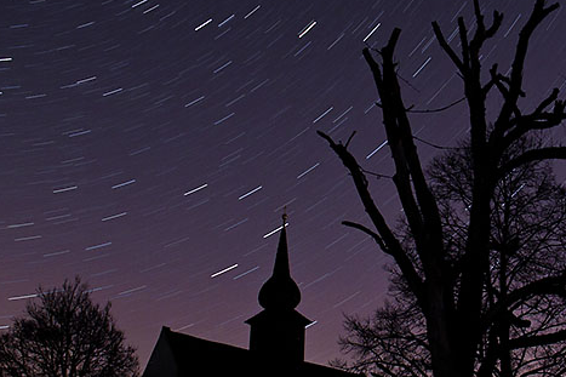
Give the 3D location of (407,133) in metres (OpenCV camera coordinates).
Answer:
(2.01, -0.88, 12.10)

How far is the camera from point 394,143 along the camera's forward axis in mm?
12112

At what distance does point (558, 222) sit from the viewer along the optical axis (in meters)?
18.8

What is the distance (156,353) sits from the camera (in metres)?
28.3

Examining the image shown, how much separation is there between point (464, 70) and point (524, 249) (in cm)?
856

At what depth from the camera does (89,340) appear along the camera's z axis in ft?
112

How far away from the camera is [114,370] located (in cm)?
3353

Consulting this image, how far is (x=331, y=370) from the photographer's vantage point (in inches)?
1335

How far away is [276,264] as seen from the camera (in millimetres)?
36067

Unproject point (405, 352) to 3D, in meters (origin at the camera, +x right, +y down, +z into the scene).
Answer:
(3.28, 4.40, 20.00)

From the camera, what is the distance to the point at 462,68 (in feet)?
39.8

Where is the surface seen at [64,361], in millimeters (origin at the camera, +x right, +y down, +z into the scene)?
(-9227, 7437, 33611)

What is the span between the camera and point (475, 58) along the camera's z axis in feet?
39.6
